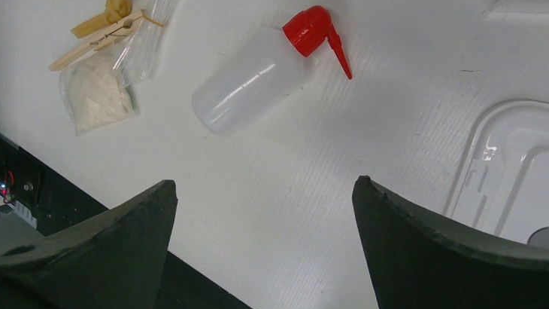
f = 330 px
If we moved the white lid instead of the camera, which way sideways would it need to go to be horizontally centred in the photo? left
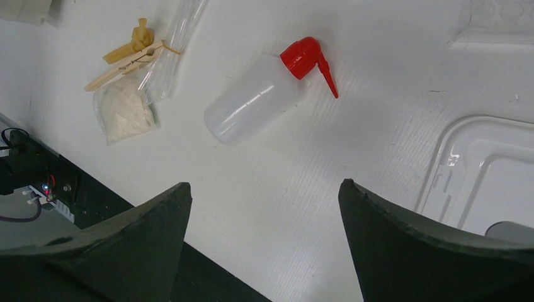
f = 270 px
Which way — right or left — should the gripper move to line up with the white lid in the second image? right
